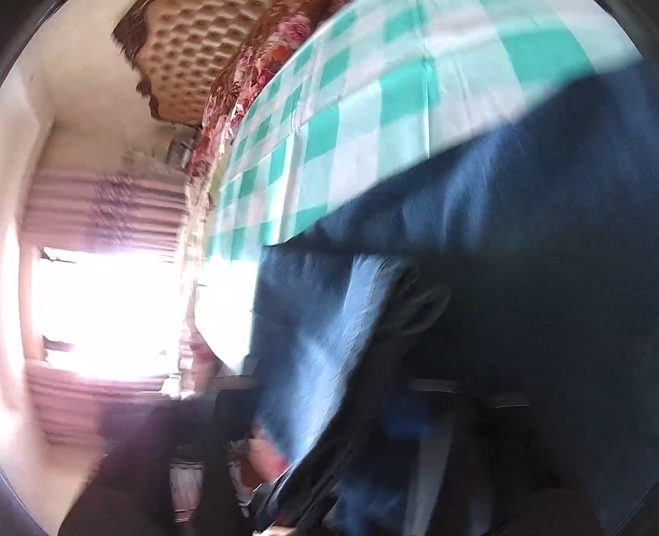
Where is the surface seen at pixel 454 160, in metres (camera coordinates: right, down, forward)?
(0.060, -0.055, 0.103)

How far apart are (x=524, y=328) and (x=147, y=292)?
2504 mm

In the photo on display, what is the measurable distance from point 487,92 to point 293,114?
0.922 ft

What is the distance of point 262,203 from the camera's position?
345 millimetres

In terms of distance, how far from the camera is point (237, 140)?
22.66 inches

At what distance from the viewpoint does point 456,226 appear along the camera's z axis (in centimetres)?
10.5

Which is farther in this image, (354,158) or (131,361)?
(131,361)

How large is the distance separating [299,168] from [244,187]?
222 mm

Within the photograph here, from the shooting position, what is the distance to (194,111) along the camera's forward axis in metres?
1.62

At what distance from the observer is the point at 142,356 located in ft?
5.61

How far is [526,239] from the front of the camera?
78 mm

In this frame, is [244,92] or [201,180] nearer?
[244,92]

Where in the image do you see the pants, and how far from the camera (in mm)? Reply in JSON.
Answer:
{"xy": [473, 248], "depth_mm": 99}

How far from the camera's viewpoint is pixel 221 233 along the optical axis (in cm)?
52.2

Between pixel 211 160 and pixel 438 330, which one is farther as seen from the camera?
pixel 211 160

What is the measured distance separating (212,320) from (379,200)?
507 millimetres

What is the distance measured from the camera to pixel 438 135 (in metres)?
0.12

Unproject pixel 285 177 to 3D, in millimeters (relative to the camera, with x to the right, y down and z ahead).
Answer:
(-57, -117, 292)
